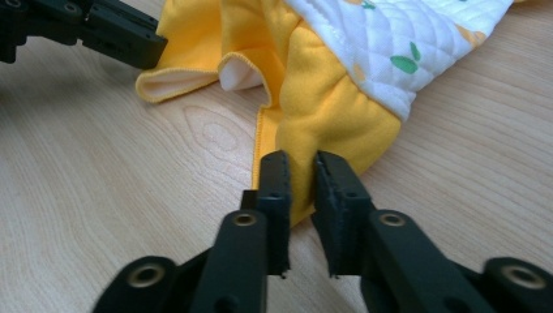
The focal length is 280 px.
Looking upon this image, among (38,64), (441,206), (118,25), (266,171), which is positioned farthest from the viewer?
(38,64)

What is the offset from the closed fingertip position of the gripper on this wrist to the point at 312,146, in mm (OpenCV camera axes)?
(3, -10, -17)

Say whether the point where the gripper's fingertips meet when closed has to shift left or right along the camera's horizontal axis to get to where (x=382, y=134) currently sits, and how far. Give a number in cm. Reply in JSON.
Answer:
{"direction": "right", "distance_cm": 2.8}

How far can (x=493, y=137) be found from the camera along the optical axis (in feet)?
0.442

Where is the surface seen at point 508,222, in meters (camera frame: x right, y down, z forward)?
(0.094, 0.027, 0.114)

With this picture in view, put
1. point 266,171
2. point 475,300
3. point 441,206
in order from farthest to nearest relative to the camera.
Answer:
point 441,206 > point 266,171 > point 475,300

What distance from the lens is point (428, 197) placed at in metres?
0.123

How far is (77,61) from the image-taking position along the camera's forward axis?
7.97 inches

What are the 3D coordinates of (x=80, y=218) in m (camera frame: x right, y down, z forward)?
(-0.095, 0.030, 0.136)

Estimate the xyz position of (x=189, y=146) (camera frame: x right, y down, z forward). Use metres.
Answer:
(-0.046, -0.005, 0.152)

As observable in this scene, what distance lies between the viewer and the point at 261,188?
78mm

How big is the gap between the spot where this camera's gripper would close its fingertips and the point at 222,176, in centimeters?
4.5

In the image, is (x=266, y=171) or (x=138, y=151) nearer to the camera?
(x=266, y=171)

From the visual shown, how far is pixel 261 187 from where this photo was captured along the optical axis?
0.078 m

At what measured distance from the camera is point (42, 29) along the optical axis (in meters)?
0.140

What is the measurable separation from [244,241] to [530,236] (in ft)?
0.389

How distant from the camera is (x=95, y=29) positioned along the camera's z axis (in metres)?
0.151

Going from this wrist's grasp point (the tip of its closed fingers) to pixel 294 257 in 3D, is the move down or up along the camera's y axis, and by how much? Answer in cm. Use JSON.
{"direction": "down", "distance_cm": 3.5}

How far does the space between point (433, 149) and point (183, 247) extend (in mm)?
124

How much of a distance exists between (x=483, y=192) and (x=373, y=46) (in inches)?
3.22

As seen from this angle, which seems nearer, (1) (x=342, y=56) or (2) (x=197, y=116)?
(1) (x=342, y=56)

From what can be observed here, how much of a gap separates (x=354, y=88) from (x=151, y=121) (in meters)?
0.121

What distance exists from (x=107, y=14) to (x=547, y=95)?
0.233m

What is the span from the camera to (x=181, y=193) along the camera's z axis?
0.138m

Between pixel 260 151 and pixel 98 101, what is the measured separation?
11.5 cm

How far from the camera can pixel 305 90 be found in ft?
0.302
